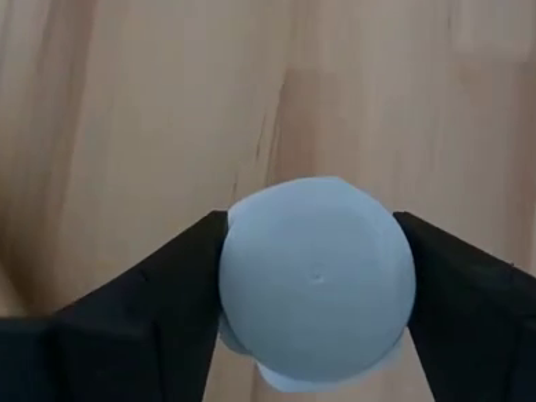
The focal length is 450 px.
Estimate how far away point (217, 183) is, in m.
0.240
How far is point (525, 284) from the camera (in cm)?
7.0
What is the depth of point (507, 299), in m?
0.065
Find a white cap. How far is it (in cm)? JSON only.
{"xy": [316, 258], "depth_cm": 8.5}
